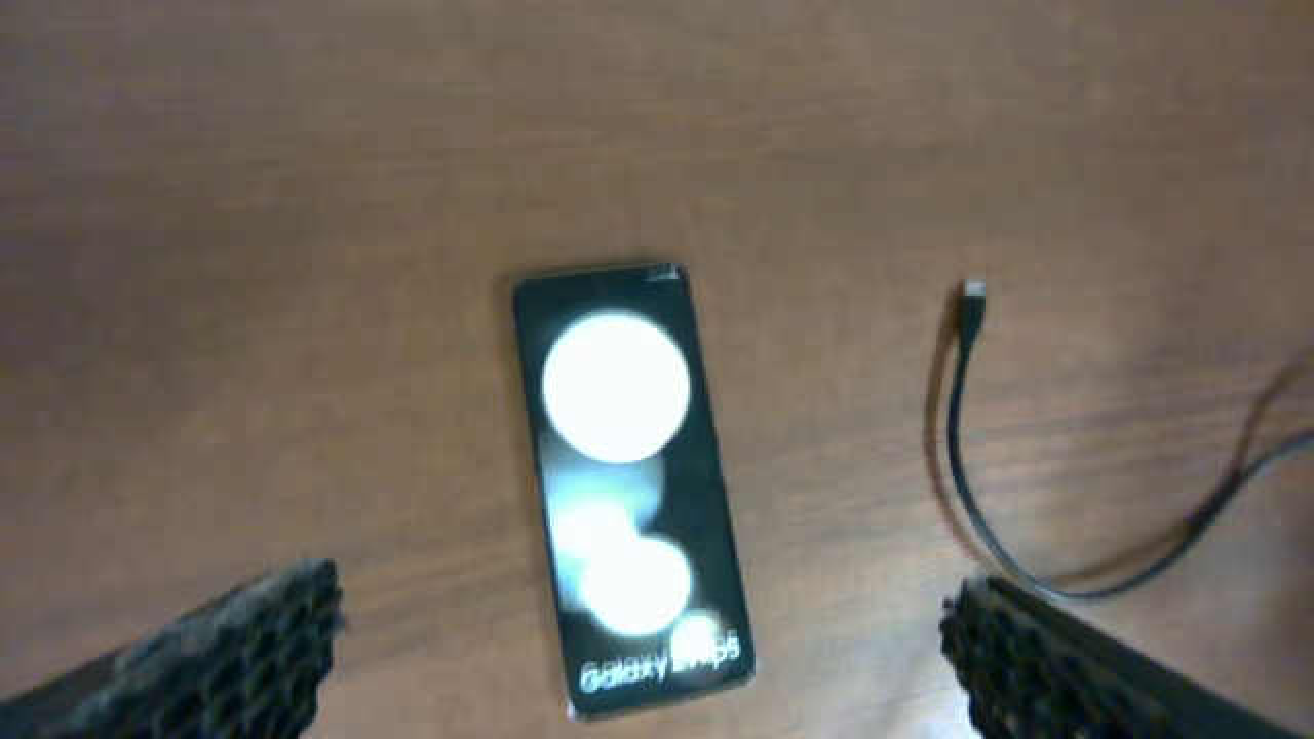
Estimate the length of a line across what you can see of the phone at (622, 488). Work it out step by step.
Physical size ≈ 6.9 cm
Endpoints: (541, 500), (720, 475)
Apparent size = √((720 - 541)² + (500 - 475)²) = 181 px
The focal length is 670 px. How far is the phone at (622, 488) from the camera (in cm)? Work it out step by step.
Depth = focal length × physical size / apparent size = 670 × 6.9 / 181 = 25.5 cm
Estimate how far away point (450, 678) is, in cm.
23.9
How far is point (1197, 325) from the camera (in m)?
0.316
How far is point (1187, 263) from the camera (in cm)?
32.1
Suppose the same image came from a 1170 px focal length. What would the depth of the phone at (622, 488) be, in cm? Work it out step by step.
Depth = focal length × physical size / apparent size = 1170 × 6.9 / 181 = 44.6 cm
